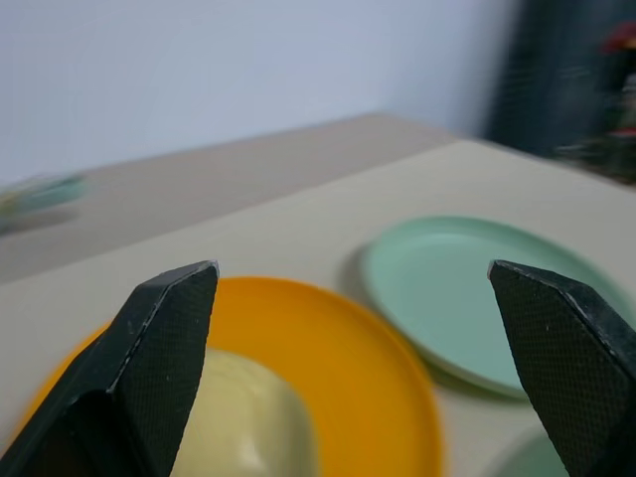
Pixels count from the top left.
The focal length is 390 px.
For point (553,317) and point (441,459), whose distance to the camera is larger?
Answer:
point (441,459)
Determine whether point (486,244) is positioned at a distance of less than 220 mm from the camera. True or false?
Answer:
false
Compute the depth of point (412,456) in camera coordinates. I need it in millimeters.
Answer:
188 mm
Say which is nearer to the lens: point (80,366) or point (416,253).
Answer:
point (80,366)
